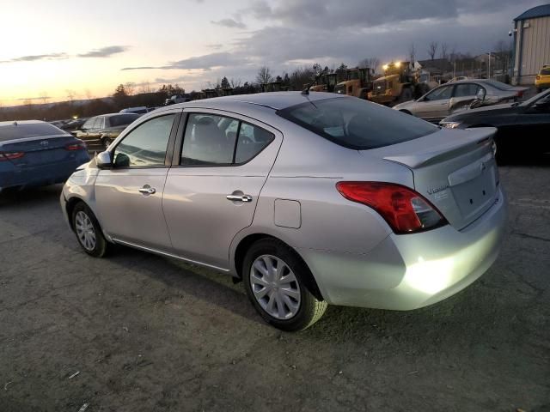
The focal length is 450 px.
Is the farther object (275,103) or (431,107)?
(431,107)

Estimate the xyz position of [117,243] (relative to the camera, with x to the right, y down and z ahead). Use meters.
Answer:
(-1.61, 0.38, 4.56)

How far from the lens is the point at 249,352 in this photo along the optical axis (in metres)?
2.96

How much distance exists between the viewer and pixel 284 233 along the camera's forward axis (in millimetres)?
2816

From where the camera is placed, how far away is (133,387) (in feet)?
8.91

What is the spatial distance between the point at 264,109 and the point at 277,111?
4.2 inches

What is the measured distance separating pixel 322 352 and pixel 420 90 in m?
22.5

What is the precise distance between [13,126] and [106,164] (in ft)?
17.6

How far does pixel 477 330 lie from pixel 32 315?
11.5 ft

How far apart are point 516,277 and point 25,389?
3632 millimetres

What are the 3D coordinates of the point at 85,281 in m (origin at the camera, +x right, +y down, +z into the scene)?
(-1.87, 0.74, 4.41)

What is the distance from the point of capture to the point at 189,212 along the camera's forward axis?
3.48 metres

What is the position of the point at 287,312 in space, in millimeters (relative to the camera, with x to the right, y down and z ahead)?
(86, 731, 3074)

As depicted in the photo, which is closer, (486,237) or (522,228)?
(486,237)

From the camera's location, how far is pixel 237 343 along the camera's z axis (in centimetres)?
307

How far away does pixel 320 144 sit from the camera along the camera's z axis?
281cm

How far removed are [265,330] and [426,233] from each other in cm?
140

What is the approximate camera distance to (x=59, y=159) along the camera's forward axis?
8.06 meters

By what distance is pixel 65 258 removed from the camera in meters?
5.09

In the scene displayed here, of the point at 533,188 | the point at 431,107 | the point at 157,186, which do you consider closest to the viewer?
the point at 157,186

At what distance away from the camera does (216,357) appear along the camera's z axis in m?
2.94

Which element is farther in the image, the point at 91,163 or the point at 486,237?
the point at 91,163

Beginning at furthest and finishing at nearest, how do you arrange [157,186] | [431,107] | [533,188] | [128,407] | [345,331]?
[431,107] > [533,188] > [157,186] > [345,331] > [128,407]
